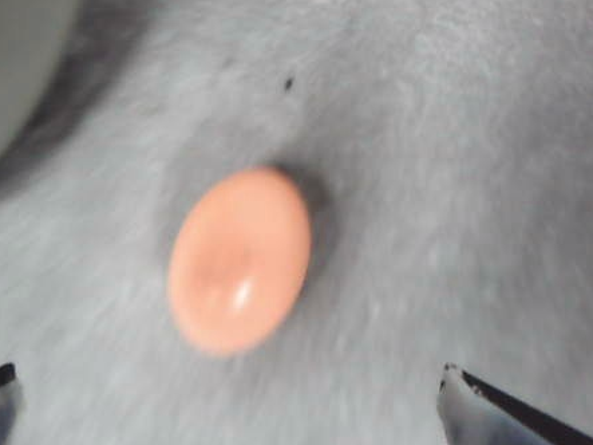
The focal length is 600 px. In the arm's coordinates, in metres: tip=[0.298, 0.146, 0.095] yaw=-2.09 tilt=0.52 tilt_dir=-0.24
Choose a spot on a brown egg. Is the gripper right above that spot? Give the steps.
Brown egg: pixel (238, 266)
Spot straight below the gripper: (265, 365)
Gap right in the image ≈ -0.005 m
Gap up in the image ≈ 0.032 m
Image right, in the arm's axes = (cos(yaw), sin(yaw)) = (cos(-2.09), sin(-2.09)) = (-0.496, -0.868)
Image up, in the arm's axes = (-sin(yaw), cos(yaw)) = (0.868, -0.496)
Move = gap right × image right + gap up × image up = -0.005 × (-0.496, -0.868) + 0.032 × (0.868, -0.496) = (0.030, -0.012) m
New position = tip + move = (0.298, 0.146) + (0.030, -0.012) = (0.328, 0.134) m
Distance to move = √(0.030² + (-0.012)²) = 0.032 m
Lined up (within 0.02 m)? 0.032 ≥ 0.02, so no
